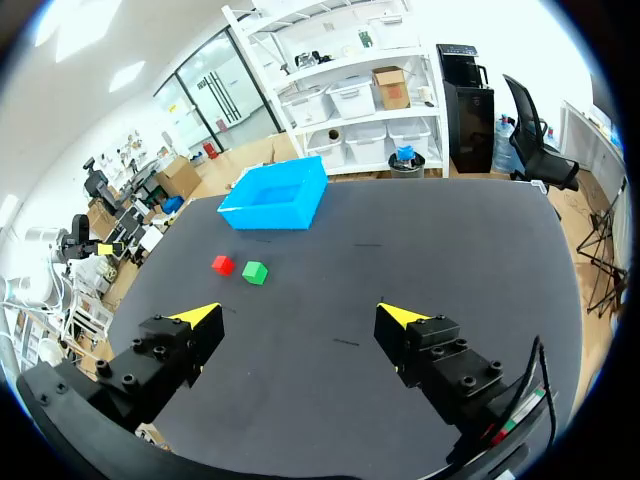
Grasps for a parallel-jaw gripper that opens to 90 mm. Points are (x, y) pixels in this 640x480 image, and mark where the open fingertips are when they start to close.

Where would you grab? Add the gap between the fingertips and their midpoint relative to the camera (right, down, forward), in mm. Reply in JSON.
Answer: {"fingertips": [[216, 277], [234, 256]], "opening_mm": 59, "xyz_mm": [-177, 72, 424]}

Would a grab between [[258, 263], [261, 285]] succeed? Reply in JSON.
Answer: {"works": true}

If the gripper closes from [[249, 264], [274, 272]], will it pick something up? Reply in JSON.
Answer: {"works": true}

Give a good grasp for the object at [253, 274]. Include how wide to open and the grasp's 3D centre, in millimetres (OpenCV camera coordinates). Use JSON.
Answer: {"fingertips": [[253, 294], [264, 257]], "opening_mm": 79, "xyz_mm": [-89, 76, 372]}

